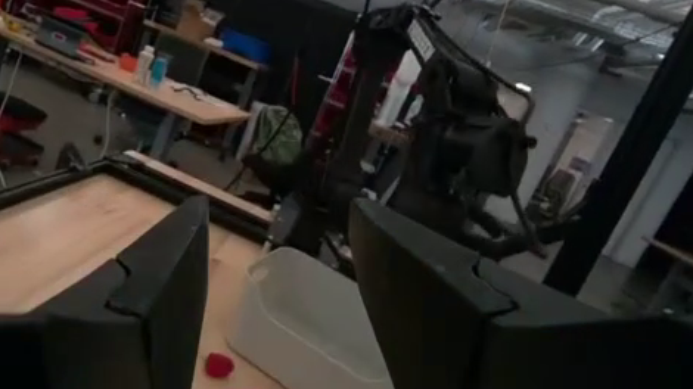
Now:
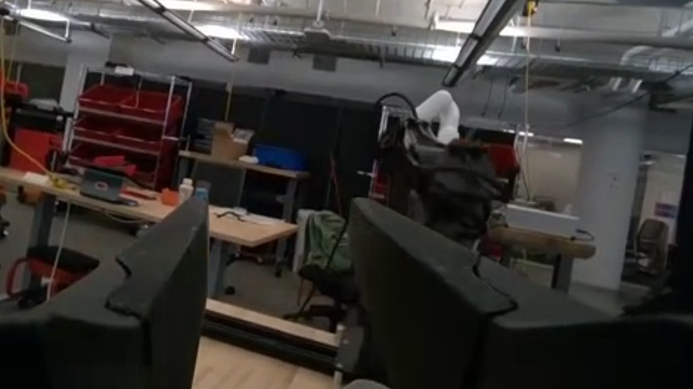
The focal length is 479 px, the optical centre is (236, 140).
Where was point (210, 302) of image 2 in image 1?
[156, 163]
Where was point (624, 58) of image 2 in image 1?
[596, 15]
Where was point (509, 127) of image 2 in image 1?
hidden
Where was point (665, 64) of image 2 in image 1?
[630, 28]
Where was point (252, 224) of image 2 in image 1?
[207, 104]
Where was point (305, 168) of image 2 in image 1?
[268, 62]
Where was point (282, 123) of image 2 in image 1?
[254, 11]
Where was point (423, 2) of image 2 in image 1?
out of view
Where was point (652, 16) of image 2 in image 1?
out of view
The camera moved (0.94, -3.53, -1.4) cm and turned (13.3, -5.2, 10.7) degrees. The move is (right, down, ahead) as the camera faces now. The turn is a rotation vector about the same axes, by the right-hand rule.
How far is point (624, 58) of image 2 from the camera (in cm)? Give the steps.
In image 1: (596, 15)
Lens distortion: small
Corrected for the turn = (596, 15) rotated by (-13.3, 5.2, -10.7) degrees = (628, 54)
Parallax in x = 628 - 624 = 4 px, too small to triangulate
Estimated depth ~ 417.1 cm
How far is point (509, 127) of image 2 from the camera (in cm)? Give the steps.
In image 1: hidden, so can't triangulate
Estimated depth ~ 490.1 cm
